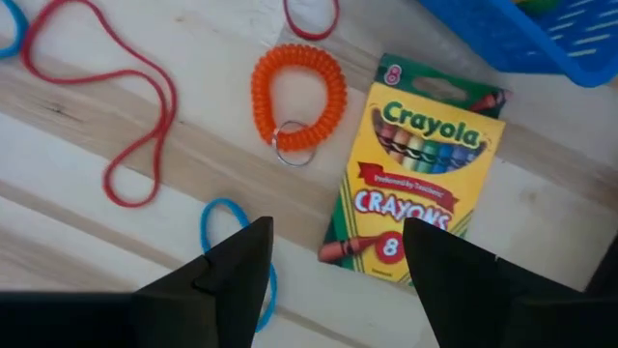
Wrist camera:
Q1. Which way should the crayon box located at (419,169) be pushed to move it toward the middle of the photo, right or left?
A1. Left.

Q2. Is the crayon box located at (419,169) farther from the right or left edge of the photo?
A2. Left.

